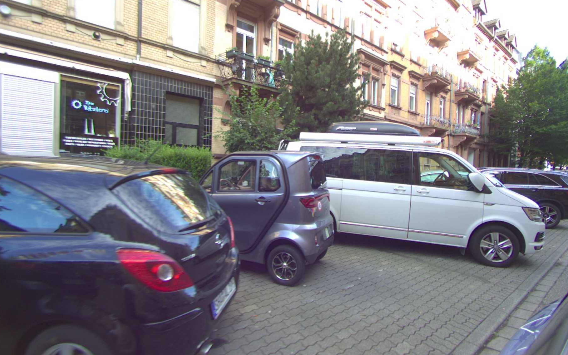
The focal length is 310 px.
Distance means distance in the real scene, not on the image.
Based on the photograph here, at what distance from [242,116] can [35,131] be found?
240 inches

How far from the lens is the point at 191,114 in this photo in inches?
468

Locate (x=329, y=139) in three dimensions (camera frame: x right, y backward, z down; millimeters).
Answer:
(885, -5959, -705)

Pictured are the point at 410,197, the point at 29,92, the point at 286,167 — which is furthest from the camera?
the point at 29,92

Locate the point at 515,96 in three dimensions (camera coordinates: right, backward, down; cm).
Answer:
(2188, -2941, -734)

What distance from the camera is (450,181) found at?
18.4 feet

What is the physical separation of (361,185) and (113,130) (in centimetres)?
854

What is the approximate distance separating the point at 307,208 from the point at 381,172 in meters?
2.30

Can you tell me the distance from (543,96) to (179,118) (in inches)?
1275

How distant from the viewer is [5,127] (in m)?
8.20

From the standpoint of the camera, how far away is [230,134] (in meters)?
10.5

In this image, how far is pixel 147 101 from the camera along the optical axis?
411 inches

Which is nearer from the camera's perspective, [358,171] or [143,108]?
[358,171]

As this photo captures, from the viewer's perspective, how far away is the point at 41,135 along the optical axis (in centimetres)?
875

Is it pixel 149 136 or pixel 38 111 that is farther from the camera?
pixel 149 136

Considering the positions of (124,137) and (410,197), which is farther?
(124,137)

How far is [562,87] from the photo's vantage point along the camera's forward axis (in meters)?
27.3

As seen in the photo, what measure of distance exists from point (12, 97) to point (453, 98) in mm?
30167

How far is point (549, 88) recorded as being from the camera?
27321mm

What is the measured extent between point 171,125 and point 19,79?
434cm

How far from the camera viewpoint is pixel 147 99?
34.2 feet

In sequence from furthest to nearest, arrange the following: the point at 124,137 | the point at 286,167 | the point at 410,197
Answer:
the point at 124,137, the point at 410,197, the point at 286,167

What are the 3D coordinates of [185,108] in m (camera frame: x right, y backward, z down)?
(-3.71, -11.70, -2.51)
